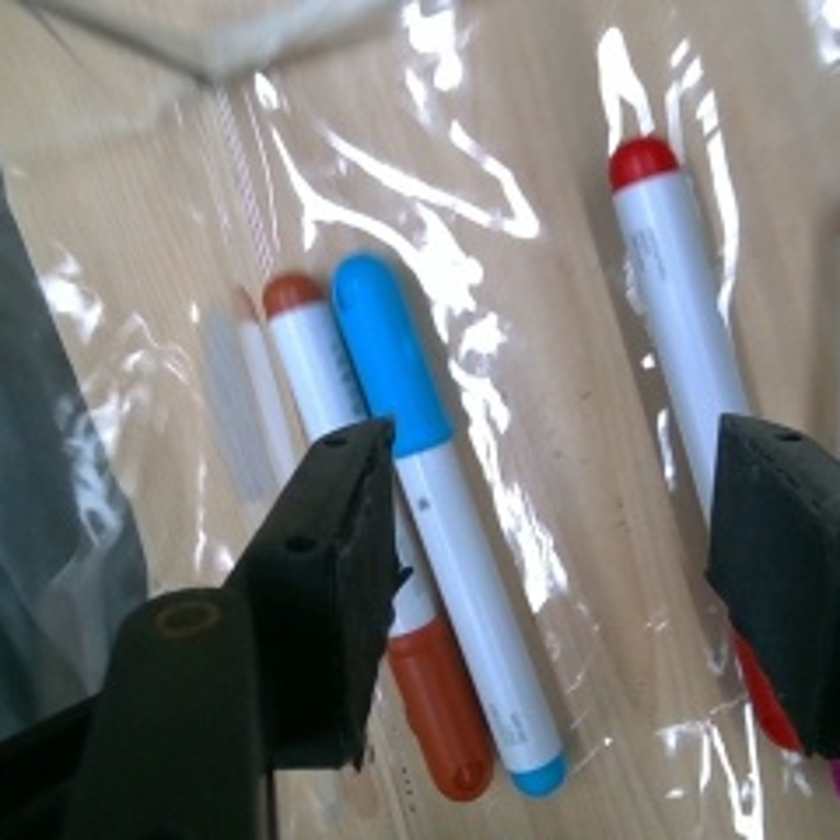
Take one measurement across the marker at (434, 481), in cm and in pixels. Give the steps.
Real size ~ 13.3 cm
Opposite edges: (351, 257), (550, 791)
Apparent size = sqrt((550 - 351)**2 + (791 - 257)**2) = 570 px
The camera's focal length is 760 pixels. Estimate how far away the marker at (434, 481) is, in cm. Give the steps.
Distance from the camera = focal length * real size / apparent size = 760 * 13.3 / 570 = 17.7 cm
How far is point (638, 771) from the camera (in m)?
0.189
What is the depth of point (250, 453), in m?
0.198
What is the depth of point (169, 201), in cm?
19.2
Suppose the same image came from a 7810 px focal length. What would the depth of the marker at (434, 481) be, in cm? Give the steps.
Distance from the camera = focal length * real size / apparent size = 7810 * 13.3 / 570 = 182.2 cm
